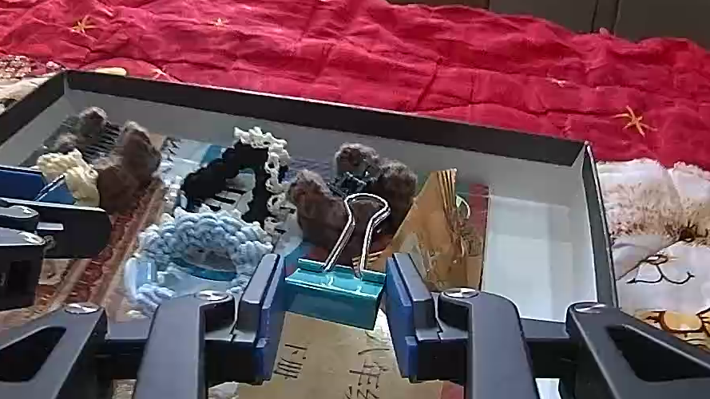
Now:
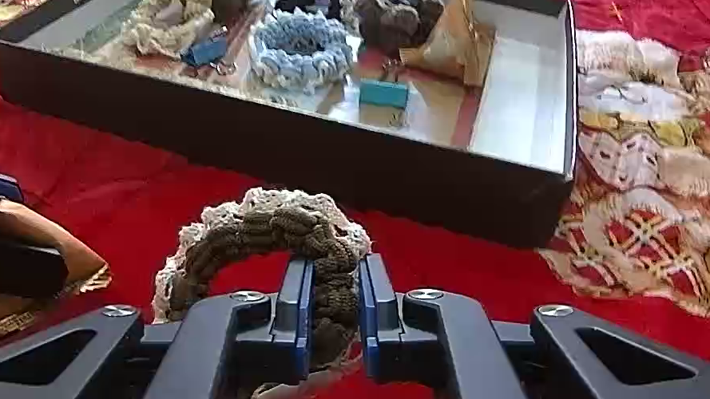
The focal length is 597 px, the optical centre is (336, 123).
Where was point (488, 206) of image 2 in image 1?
out of view
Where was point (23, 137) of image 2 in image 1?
out of view
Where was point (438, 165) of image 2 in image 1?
out of view
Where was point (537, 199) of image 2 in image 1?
out of view
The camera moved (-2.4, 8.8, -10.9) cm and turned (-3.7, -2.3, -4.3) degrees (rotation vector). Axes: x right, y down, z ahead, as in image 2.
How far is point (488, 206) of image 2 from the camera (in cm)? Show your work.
Same point in image 1: out of view, so can't triangulate
Depth ≈ 23.9 cm
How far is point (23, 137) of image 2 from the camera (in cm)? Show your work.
Same point in image 1: out of view, so can't triangulate
Depth ≈ 29.1 cm
